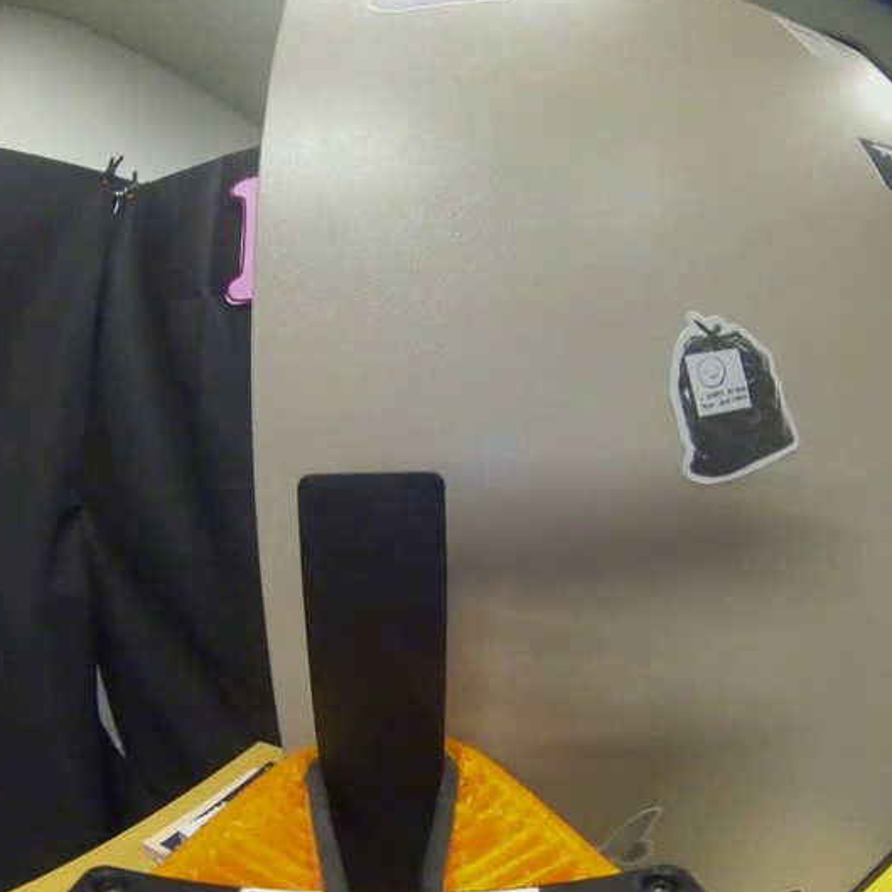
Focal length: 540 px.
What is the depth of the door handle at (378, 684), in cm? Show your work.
Physical size ≈ 2.9 cm
Endpoints: (312, 686), (446, 683)
Size in the image = √((446 − 312)² + (686 − 683)²) = 134 px
Depth = focal length × physical size ÷ size in the image = 540 × 2.9 ÷ 134 = 11.7 cm
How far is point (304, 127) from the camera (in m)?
0.147
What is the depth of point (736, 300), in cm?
13.5
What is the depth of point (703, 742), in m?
0.150
